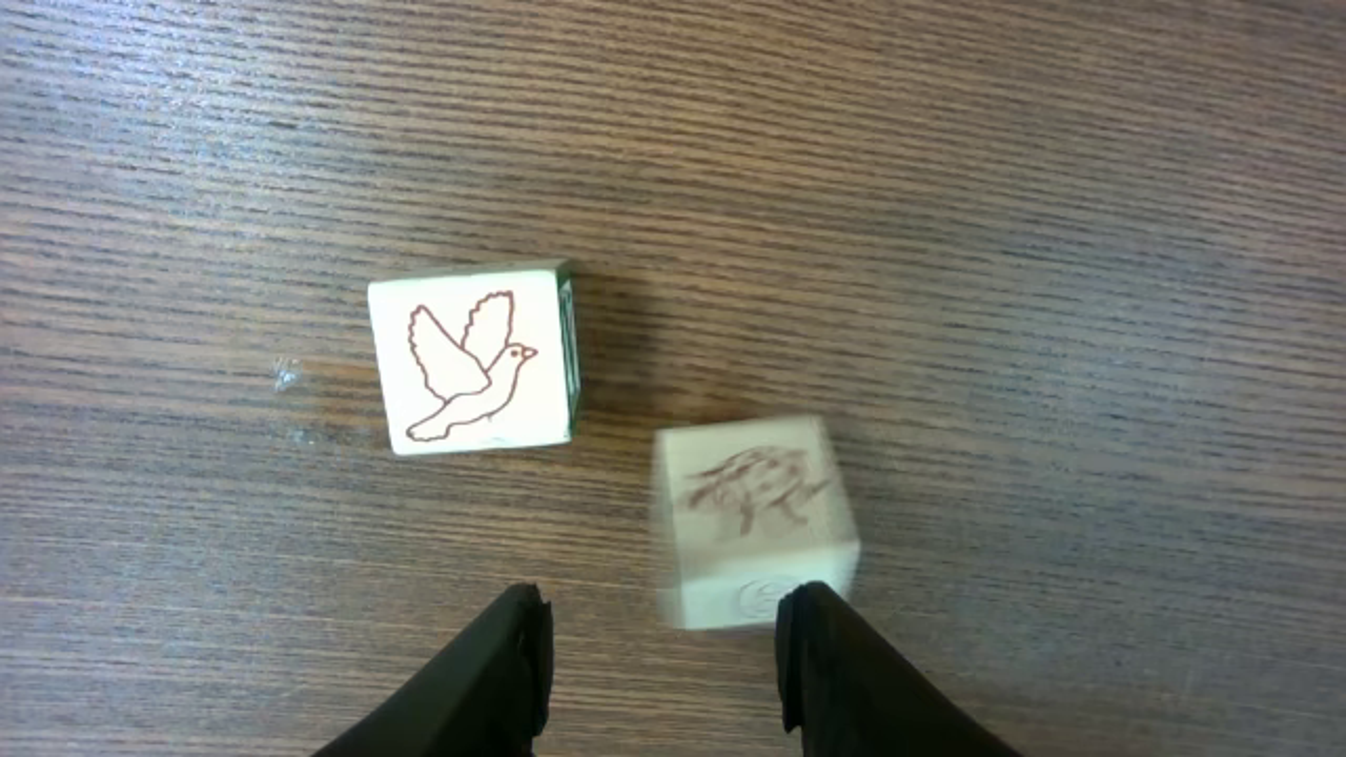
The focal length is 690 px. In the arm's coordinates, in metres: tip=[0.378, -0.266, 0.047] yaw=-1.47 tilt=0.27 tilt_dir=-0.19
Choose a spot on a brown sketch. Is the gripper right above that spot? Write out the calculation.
Brown sketch: pixel (747, 516)
Spot straight below the gripper: (658, 531)
Offset right in the picture ≈ 0.015 m
Offset up in the picture ≈ 0.003 m
Picture right, in the arm's axes = (cos(yaw), sin(yaw)) = (cos(-1.47), sin(-1.47)) = (0.101, -0.995)
Picture up, in the arm's axes = (-sin(yaw), cos(yaw)) = (0.995, 0.101)
Move = offset right × picture right + offset up × picture up = 0.015 × (0.101, -0.995) + 0.003 × (0.995, 0.101) = (0.005, -0.015) m
New position = tip + move = (0.378, -0.266) + (0.005, -0.015) = (0.383, -0.281) m
Distance to move = √(0.005² + (-0.015)²) = 0.016 m
Lined up (within 0.02 m)? 0.016 < 0.02, so yes
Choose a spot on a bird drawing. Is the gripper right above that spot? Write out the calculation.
Bird drawing: pixel (472, 362)
Spot straight below the gripper: (658, 531)
Offset right in the picture ≈ -0.032 m
Offset up in the picture ≈ 0.031 m
Picture right, in the arm's axes = (cos(yaw), sin(yaw)) = (cos(-1.47), sin(-1.47)) = (0.101, -0.995)
Picture up, in the arm's axes = (-sin(yaw), cos(yaw)) = (0.995, 0.101)
Move = offset right × picture right + offset up × picture up = -0.032 × (0.101, -0.995) + 0.031 × (0.995, 0.101) = (0.028, 0.035) m
New position = tip + move = (0.378, -0.266) + (0.028, 0.035) = (0.406, -0.231) m
Distance to move = √(0.028² + 0.035²) = 0.045 m
Lined up (within 0.02 m)? 0.045 ≥ 0.02, so no
